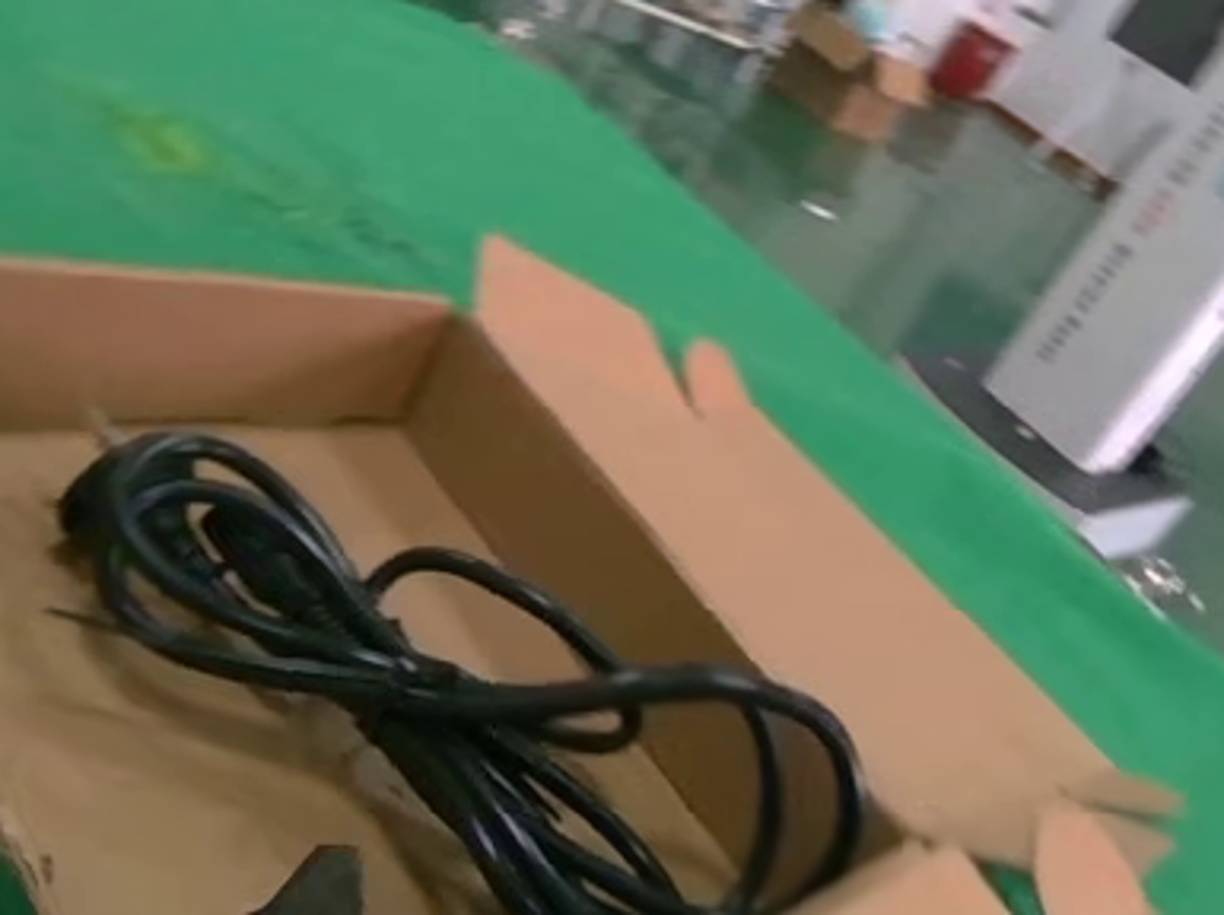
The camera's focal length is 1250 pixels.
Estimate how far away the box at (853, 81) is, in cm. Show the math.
Actual size: about 59.4 cm
Edges: (794, 42), (905, 116)
Size in pixels = sqrt((905 - 794)^2 + (116 - 42)^2) = 133 px
Depth = focal length * actual size / size in pixels = 1250 * 59.4 / 133 = 558.3 cm
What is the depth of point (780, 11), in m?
5.508
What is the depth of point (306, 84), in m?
0.696
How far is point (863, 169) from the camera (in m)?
5.033
